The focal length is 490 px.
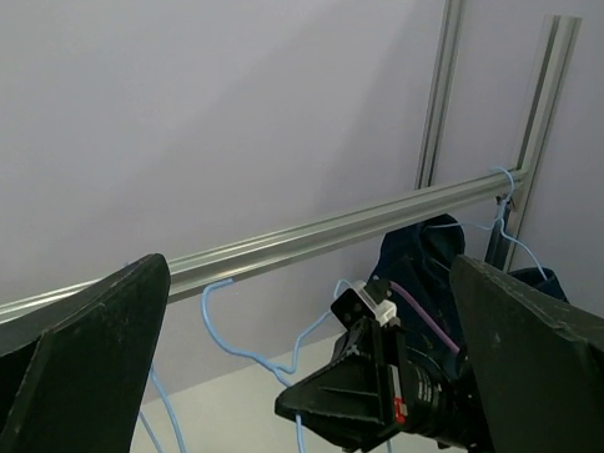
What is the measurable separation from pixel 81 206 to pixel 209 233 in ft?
0.701

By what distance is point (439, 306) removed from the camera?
879mm

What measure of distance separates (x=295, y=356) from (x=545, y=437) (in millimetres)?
962

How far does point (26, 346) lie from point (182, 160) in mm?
711

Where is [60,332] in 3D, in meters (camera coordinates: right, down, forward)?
(-0.043, 0.019, 0.089)

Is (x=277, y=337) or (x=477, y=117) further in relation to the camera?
(x=277, y=337)

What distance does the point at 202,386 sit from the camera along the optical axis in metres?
0.980

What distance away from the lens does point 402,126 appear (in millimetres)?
990

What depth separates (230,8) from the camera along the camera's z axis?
70.3cm

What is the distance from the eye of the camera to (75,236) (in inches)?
28.59

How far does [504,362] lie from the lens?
0.366 feet

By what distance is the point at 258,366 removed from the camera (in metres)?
1.041

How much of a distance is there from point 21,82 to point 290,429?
702mm

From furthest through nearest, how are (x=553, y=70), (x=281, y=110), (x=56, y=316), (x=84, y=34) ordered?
(x=281, y=110) → (x=553, y=70) → (x=84, y=34) → (x=56, y=316)

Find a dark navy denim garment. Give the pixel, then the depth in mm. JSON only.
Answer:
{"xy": [418, 258], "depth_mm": 866}

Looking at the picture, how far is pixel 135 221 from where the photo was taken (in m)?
0.769

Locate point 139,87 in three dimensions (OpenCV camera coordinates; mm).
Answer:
(-229, -196, 685)

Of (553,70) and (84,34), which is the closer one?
(84,34)
